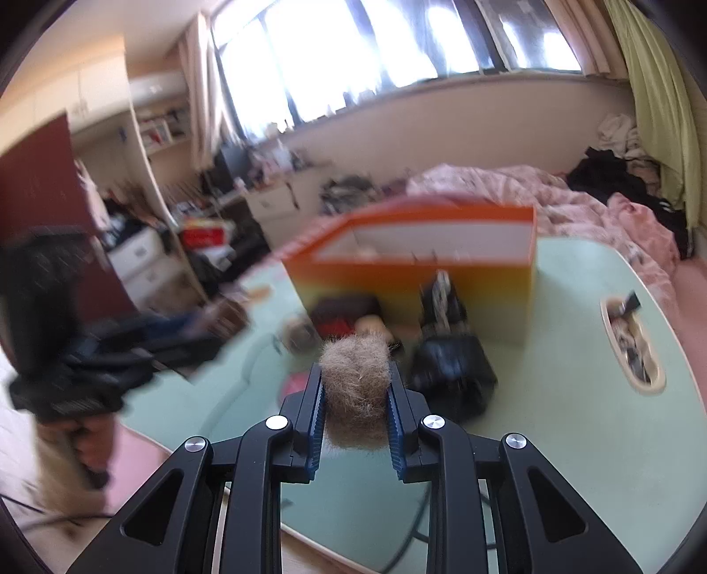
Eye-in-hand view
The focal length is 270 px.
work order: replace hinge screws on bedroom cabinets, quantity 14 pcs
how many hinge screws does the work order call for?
14 pcs
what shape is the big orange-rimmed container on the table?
it's a rectangular box with an open top.
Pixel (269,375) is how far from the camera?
23.5 cm
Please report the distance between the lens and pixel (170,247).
157.0 cm
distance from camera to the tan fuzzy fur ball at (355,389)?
10.3 cm
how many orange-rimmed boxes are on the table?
there's just one.
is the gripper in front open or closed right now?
it's partly open, with its jaws held apart by the thing between them.
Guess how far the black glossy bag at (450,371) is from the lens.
13.4 cm
